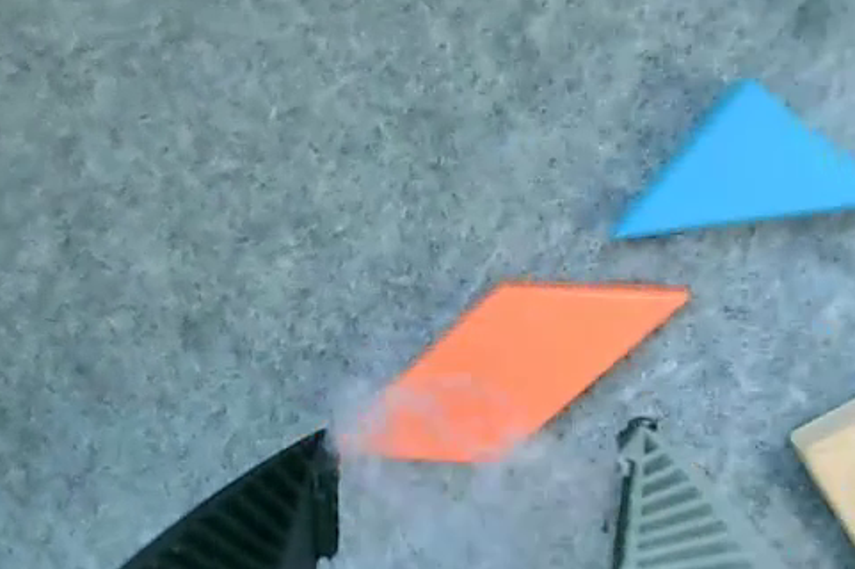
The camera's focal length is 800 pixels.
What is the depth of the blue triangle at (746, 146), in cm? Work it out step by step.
True span ~ 2.3 cm
Endpoints: (738, 83), (756, 219)
Span in the image = sqrt((756 - 738)**2 + (219 - 83)**2) = 137 px
Distance from the camera = focal length * true span / span in the image = 800 * 2.3 / 137 = 13.4 cm
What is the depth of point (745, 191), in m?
0.137
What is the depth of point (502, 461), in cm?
16.4
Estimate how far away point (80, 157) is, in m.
0.163
